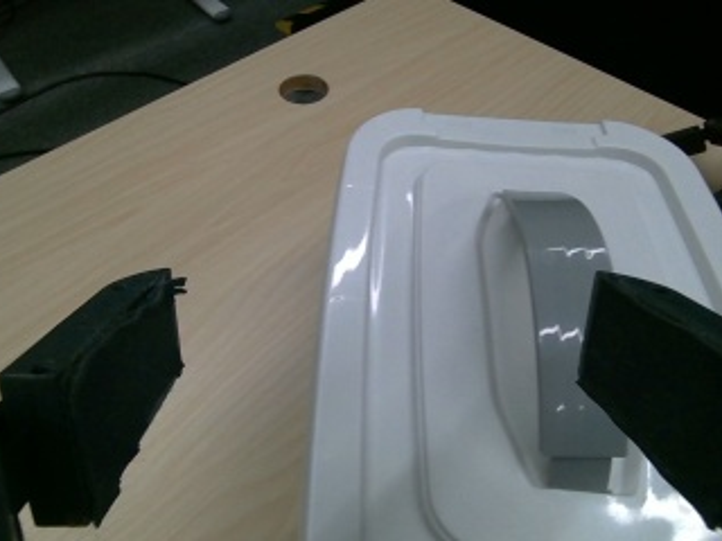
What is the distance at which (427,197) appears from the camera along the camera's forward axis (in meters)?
0.231

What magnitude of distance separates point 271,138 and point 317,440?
339 millimetres

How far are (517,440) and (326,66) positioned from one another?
444mm

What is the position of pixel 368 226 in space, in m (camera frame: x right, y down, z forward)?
(0.003, -0.019, 0.210)

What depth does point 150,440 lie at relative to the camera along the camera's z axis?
0.922 feet

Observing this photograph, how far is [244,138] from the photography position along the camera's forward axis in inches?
17.28

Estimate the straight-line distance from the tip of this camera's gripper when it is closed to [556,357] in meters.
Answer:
0.073

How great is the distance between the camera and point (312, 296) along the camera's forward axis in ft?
1.133

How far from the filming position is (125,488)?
0.872 feet

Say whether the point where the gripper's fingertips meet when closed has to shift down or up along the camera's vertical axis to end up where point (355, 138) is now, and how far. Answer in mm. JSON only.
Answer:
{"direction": "up", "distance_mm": 73}

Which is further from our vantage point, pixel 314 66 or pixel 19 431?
pixel 314 66

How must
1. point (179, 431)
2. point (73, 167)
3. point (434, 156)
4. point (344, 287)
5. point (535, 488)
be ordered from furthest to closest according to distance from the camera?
point (73, 167)
point (179, 431)
point (434, 156)
point (344, 287)
point (535, 488)

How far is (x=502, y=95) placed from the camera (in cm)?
49.0

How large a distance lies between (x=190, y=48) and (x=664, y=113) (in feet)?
5.293

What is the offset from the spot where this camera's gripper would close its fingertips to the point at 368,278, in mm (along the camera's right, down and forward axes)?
(-1, -4, 82)

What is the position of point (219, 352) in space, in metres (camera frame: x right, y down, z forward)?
(-0.093, 0.054, 0.316)

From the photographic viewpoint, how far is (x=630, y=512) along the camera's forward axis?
0.520 ft

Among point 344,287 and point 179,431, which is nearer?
point 344,287

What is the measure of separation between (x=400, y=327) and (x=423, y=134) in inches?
4.32

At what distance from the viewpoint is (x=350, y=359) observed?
17.4 cm

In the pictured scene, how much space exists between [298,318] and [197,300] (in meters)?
0.073

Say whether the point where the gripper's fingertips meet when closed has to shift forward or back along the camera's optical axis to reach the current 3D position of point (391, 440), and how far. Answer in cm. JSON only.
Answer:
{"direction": "forward", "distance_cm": 5.0}

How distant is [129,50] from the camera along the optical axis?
1658mm

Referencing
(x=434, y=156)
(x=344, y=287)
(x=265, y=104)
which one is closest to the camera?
(x=344, y=287)

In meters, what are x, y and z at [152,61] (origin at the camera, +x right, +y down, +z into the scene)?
(-0.710, -0.709, 1.621)

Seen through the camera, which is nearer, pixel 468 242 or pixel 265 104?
pixel 468 242

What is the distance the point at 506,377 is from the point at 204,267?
9.71 inches
